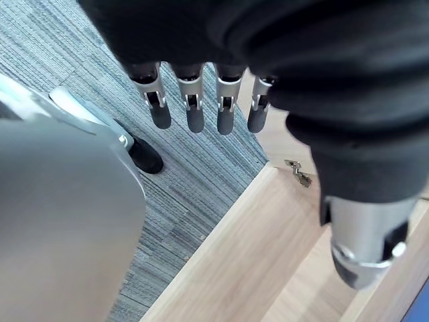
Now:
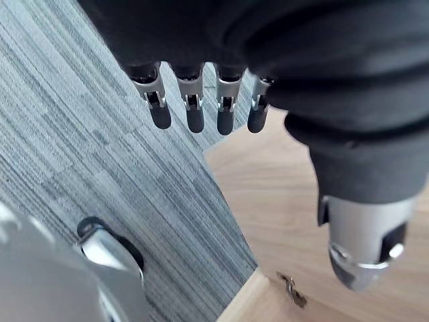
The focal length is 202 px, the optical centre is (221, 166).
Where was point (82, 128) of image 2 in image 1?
[71, 27]
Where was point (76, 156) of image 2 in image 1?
[75, 60]
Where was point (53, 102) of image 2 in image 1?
out of view
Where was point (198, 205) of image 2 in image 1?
[207, 107]
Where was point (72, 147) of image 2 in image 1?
[68, 50]
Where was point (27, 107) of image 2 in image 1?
[12, 9]
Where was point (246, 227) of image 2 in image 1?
hidden
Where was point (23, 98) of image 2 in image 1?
[5, 0]
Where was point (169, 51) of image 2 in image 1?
on the gripper
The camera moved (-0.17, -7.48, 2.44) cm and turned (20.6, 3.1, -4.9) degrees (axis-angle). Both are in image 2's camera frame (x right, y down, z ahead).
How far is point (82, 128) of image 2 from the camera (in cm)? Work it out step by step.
In image 1: (71, 27)
Lens distortion: small
Without the rotation = (71, 27) rotated by (-20.6, -3.1, 4.9) degrees = (88, 102)
Parallax in y = 102 − 128 = -26 px
Pixels from centre = 102 − 166 = -64 px
Depth = (focal length × move down − pixels from centre × move ahead) / parallax = (202 × (-7.48) − (-64) × 2.44) / (-26) = (-1510.96 − (-156.16)) / (-26) = -1354.8 / (-26) = 52.1 cm
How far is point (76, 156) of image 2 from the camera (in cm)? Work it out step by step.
In image 1: (75, 60)
Lens distortion: small
Without the rotation = (75, 60) rotated by (-20.6, -3.1, 4.9) degrees = (83, 128)
Parallax in y = 128 − 156 = -28 px
Pixels from centre = 128 − 166 = -38 px
Depth = (focal length × move down − pixels from centre × move ahead) / parallax = (202 × (-7.48) − (-38) × 2.44) / (-28) = (-1510.96 − (-92.72)) / (-28) = -1418.24 / (-28) = 50.7 cm
